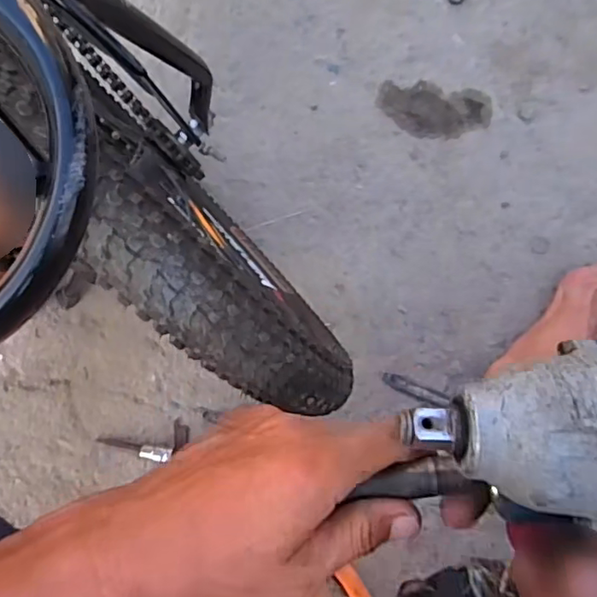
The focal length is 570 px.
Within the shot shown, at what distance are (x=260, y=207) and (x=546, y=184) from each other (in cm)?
38.6

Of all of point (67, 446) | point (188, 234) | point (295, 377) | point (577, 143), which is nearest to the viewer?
point (188, 234)

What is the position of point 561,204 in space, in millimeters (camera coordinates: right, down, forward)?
(351, -127, 761)

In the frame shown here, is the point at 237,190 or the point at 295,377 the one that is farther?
the point at 237,190

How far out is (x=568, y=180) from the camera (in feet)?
2.504

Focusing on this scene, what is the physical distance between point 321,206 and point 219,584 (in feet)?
1.873

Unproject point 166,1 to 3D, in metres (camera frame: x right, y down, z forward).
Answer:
(-0.181, -0.407, 0.746)

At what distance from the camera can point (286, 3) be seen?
2.482 ft

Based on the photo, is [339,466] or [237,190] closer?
[339,466]

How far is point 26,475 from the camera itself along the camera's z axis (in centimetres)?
69.2

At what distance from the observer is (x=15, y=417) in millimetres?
697

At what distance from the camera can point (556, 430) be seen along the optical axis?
18.7cm

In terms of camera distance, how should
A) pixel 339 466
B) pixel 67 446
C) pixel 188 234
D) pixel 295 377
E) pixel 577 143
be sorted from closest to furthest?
pixel 339 466 < pixel 188 234 < pixel 295 377 < pixel 67 446 < pixel 577 143

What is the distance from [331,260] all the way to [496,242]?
0.221m

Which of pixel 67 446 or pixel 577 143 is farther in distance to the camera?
pixel 577 143

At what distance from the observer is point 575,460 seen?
187 millimetres

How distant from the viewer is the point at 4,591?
0.732ft

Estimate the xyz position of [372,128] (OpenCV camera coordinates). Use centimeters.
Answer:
(10.0, -23.0, 75.4)

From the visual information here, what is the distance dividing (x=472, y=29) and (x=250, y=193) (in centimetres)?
38.3

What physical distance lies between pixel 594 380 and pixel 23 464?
2.245 ft

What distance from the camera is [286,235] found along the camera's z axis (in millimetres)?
736

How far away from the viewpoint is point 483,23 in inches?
30.17

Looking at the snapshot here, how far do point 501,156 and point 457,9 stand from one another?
21.4cm
